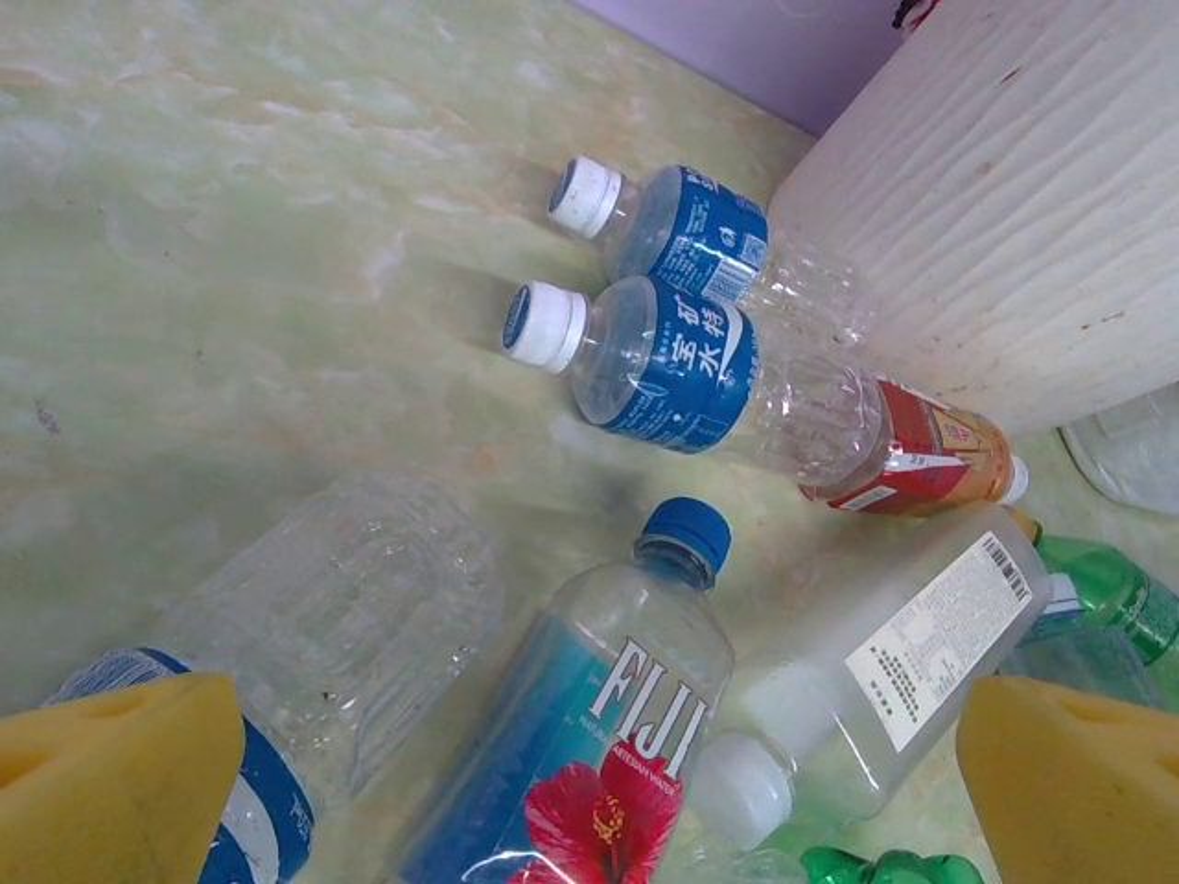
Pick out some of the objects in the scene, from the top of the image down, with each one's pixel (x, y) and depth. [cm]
white ribbed container: [1004, 190]; 30.3 cm
clear plastic bottle: [677, 227]; 29.9 cm
blue labeled water bottle: [678, 227]; 30.0 cm
clear plastic bottle: [658, 363]; 25.7 cm
red labeled plastic bottle: [925, 457]; 31.8 cm
green plastic bottle: [1111, 588]; 36.1 cm
clear plastic bottle: [345, 621]; 16.3 cm
clear plastic bottle: [824, 722]; 22.6 cm
Fiji water bottle: [581, 763]; 18.2 cm

